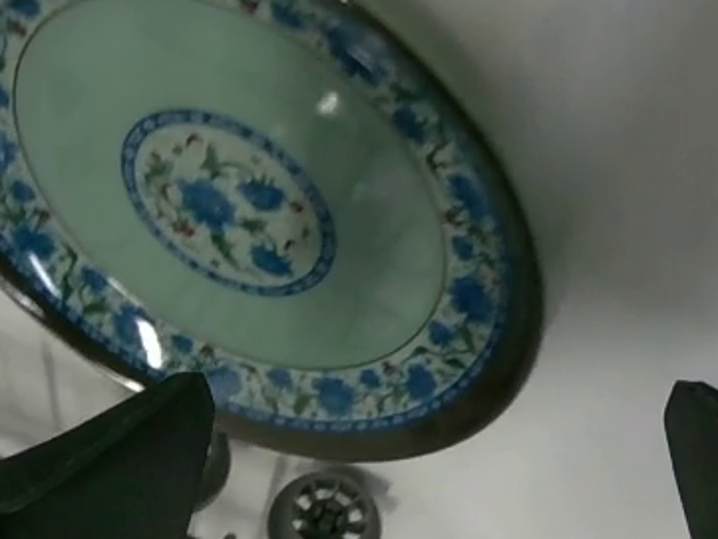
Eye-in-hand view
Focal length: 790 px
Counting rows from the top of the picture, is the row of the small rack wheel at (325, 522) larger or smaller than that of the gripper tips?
Larger.
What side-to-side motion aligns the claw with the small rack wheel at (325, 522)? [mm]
Left 37 millimeters.
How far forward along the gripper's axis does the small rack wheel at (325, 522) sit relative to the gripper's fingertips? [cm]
About 2.8 centimeters.
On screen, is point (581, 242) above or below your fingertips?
Above.
